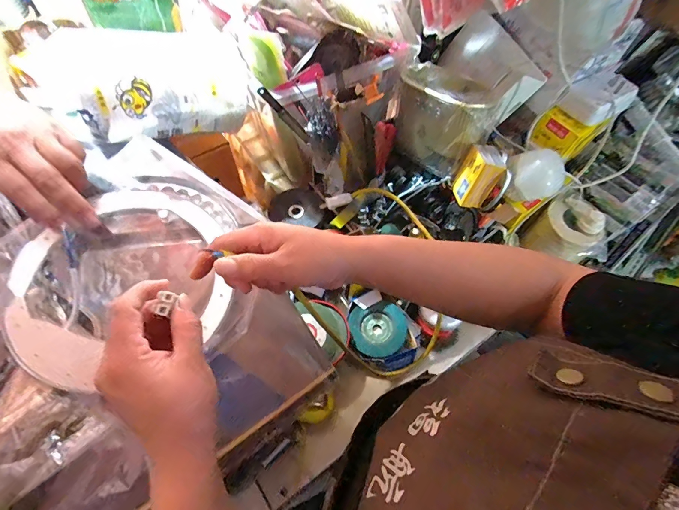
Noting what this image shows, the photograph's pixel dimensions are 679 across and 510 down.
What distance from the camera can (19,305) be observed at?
0.334 meters

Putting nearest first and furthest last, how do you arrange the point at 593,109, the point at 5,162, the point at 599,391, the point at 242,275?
the point at 599,391
the point at 242,275
the point at 5,162
the point at 593,109

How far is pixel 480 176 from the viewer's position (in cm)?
52.3

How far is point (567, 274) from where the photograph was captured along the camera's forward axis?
1.031 feet

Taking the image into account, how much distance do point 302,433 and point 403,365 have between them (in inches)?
7.63

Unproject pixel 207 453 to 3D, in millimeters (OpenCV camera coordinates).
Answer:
(-92, 137, 237)

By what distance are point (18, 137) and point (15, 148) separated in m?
0.012

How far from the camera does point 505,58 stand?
0.570 m

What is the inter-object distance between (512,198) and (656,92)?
382mm

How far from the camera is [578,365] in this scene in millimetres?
230

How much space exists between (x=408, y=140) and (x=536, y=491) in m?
0.546

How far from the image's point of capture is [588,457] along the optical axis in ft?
0.613

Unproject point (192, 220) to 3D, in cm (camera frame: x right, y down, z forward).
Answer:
(-17.1, -4.0, 39.5)

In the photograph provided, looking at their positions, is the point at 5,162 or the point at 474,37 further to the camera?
the point at 474,37

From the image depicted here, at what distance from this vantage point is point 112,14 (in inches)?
18.08

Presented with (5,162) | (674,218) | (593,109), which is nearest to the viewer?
(5,162)

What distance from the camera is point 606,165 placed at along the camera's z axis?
2.051 ft

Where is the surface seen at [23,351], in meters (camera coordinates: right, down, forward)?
(-0.294, 0.090, 0.318)

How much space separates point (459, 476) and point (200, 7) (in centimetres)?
75.0

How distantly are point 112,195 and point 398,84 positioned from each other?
1.489 ft

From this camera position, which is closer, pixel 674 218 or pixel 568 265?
pixel 568 265

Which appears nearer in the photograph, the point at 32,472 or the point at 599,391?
the point at 599,391

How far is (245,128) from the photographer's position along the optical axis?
772mm
